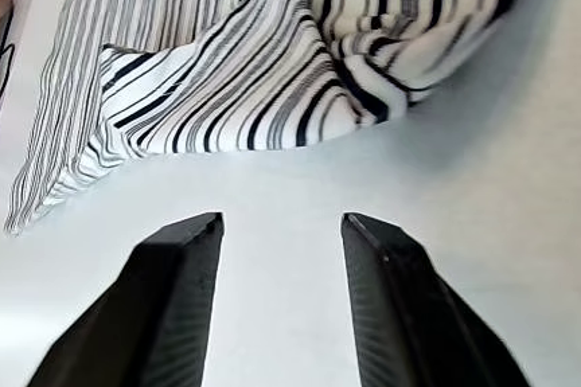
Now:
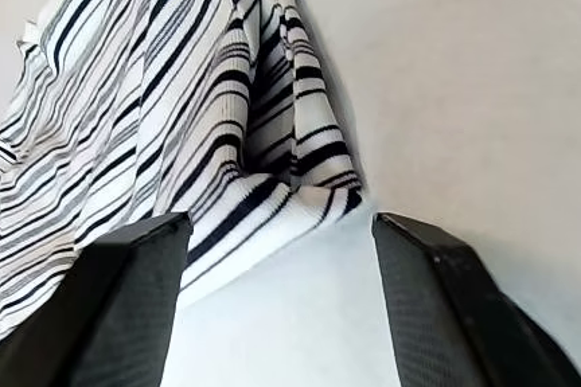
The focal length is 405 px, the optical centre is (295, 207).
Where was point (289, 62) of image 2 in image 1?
moved
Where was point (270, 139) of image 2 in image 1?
moved
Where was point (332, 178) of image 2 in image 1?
moved
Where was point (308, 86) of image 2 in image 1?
moved
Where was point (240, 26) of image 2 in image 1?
moved
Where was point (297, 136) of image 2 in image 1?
moved
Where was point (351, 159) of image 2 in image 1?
moved
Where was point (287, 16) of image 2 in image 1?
moved
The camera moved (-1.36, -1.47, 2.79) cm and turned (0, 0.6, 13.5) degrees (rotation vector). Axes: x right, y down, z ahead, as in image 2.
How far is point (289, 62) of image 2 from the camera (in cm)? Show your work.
Same point in image 1: it moved, so can't triangulate
Depth: about 12.5 cm
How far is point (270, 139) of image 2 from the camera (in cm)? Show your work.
Same point in image 1: it moved, so can't triangulate
Depth: about 12.8 cm
